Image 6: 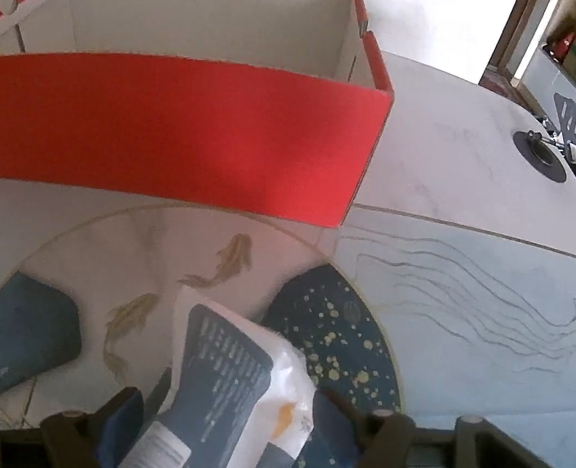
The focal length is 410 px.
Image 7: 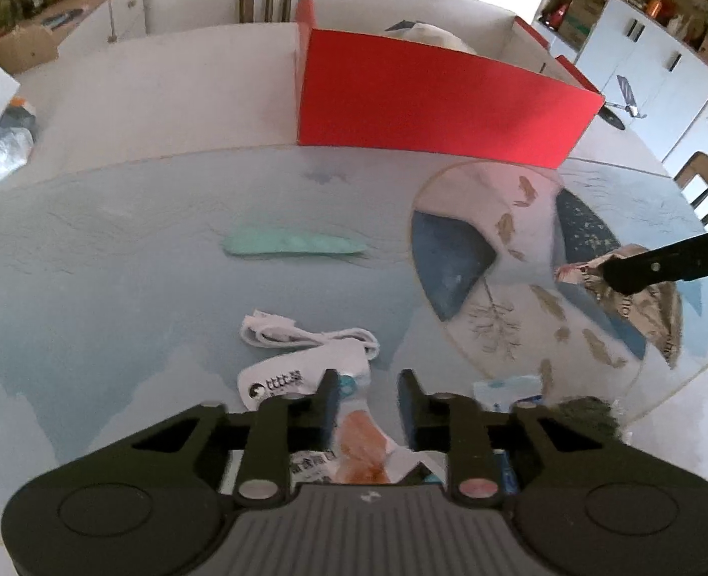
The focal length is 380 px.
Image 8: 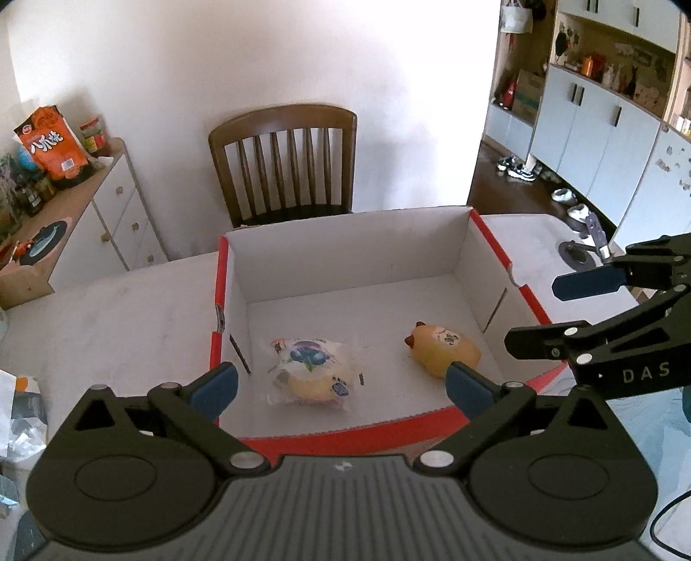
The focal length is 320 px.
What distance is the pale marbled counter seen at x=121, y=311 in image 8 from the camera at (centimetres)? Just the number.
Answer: 36.7
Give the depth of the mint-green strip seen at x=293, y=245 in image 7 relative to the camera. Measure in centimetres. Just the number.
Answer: 23.9
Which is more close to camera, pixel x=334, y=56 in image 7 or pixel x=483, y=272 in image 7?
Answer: pixel x=334, y=56 in image 7
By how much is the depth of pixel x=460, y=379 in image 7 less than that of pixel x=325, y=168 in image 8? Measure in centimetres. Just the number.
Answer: 77.7
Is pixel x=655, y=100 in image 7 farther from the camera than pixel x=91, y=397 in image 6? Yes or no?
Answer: Yes
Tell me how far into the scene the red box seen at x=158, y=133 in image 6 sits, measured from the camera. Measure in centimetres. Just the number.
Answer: 20.2
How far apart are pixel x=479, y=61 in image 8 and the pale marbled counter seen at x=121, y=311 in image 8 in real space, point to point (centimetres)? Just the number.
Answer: 126.6
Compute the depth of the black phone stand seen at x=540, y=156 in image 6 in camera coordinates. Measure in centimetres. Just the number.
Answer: 37.9
